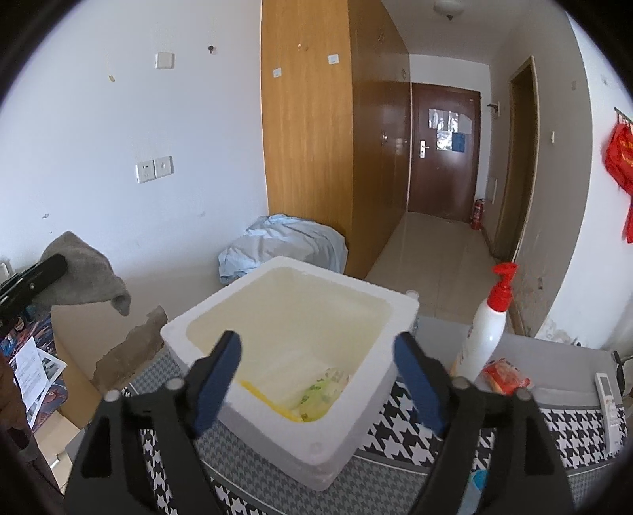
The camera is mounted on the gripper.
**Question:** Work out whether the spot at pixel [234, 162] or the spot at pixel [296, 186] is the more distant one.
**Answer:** the spot at pixel [296, 186]

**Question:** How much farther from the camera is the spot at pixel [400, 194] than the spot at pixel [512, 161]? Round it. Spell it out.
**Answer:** one hundred ten centimetres

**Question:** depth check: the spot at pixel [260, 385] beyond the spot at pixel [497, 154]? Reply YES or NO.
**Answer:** NO

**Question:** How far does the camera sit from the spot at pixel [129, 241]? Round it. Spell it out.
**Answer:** seventy-nine centimetres

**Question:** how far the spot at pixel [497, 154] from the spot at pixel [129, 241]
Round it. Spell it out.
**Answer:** three hundred fifty-two centimetres

